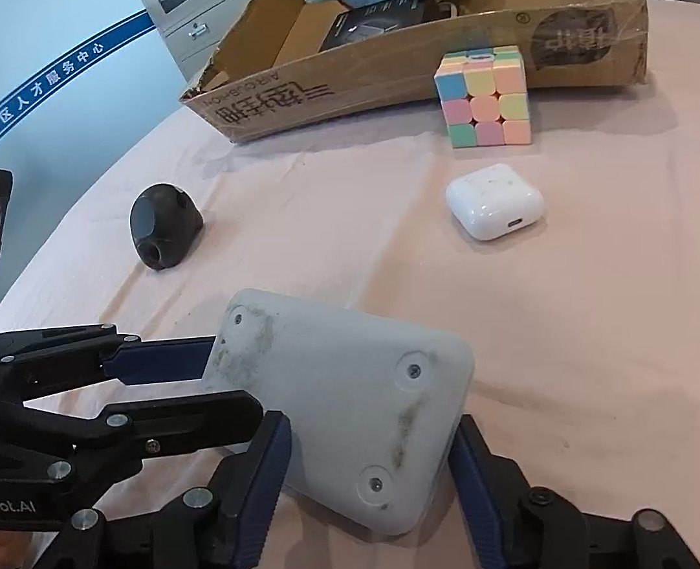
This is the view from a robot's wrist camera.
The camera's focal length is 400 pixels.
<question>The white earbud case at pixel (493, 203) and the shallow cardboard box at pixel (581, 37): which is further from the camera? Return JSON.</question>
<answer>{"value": "shallow cardboard box"}</answer>
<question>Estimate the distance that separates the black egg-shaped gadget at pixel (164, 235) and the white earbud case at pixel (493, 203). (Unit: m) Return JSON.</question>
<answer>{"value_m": 0.231}</answer>
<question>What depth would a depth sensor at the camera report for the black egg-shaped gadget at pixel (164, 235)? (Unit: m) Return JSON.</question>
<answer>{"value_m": 0.278}</answer>
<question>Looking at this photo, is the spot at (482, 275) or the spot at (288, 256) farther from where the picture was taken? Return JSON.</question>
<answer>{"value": "spot at (288, 256)"}</answer>
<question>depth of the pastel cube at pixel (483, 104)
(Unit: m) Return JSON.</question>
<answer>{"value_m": 0.228}</answer>
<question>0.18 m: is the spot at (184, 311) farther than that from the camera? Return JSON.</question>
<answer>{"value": true}</answer>
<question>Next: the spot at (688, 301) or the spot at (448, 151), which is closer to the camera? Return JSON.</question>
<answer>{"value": "spot at (688, 301)"}</answer>
